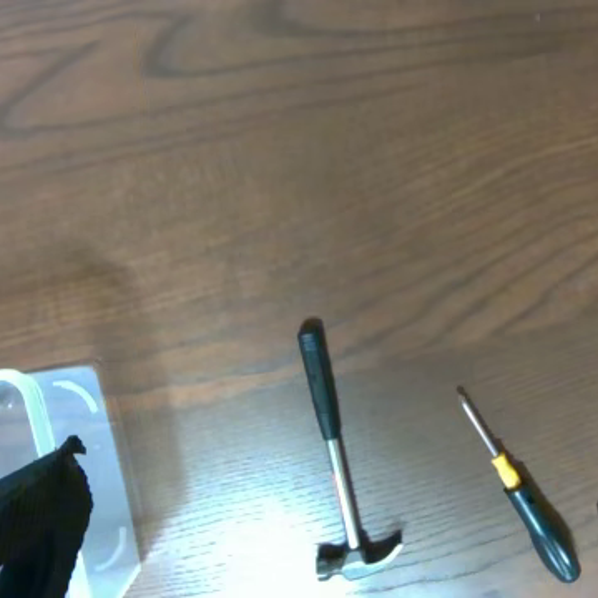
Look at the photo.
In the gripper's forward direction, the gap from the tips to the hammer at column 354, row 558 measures 20 cm.
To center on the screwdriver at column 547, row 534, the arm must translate right.
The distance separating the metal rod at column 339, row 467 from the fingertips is 31 cm.
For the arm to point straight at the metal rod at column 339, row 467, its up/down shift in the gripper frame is 21 cm down.
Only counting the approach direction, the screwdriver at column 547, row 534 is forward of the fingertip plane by 20 cm.
